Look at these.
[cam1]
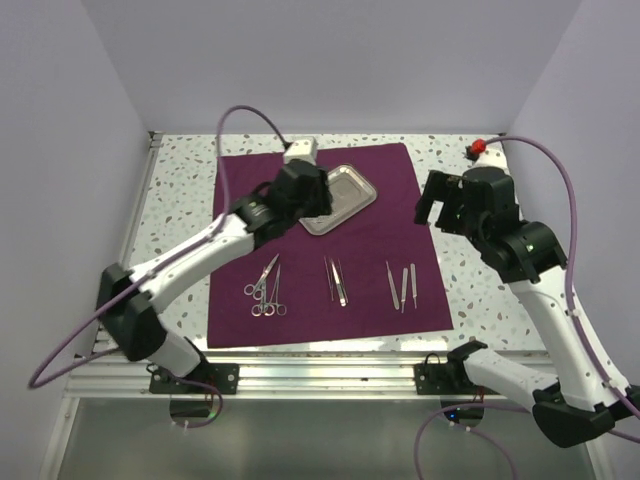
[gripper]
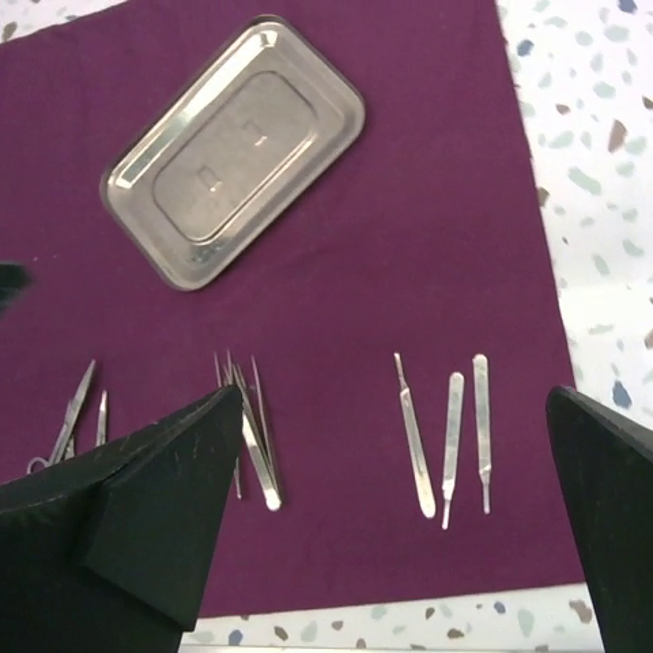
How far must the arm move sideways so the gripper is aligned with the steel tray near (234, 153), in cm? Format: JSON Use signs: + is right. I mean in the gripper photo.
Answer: {"right_cm": -15.3}
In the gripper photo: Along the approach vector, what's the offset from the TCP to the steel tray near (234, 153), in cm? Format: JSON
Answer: {"result_cm": 37.1}
